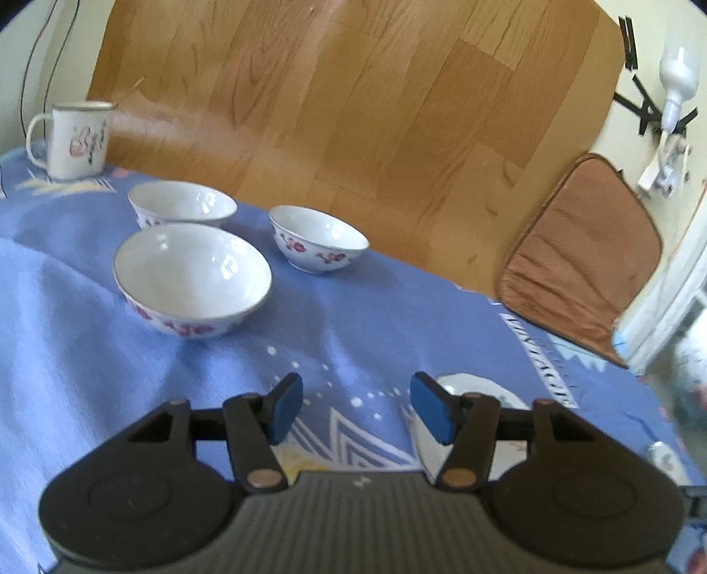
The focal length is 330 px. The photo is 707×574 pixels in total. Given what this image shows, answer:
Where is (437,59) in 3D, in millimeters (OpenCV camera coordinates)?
(96, -310, 329)

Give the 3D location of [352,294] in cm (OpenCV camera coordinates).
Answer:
(-0.8, -0.7, 28.2)

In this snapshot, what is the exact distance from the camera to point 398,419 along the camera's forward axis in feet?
0.59

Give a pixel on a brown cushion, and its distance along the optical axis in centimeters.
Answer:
[583,252], 47.2 centimeters

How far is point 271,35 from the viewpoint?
0.30 m

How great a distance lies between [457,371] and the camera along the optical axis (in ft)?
0.83

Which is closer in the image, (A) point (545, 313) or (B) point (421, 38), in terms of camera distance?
(B) point (421, 38)

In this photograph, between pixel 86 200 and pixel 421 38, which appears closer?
pixel 86 200

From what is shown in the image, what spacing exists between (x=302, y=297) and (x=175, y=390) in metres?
0.13

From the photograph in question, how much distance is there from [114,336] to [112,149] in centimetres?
35.7

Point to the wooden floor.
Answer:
(354, 111)

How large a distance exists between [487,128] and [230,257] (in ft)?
1.25

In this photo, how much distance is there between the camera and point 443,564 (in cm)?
3.7

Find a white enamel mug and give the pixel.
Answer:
(75, 139)

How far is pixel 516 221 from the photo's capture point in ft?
1.52

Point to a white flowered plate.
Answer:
(469, 389)

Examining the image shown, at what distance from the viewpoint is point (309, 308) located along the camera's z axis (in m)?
0.24

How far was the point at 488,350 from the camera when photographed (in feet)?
0.99

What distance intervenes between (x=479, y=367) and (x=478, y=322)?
0.297 ft

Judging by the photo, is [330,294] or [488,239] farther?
[488,239]

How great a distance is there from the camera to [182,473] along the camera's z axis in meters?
0.06
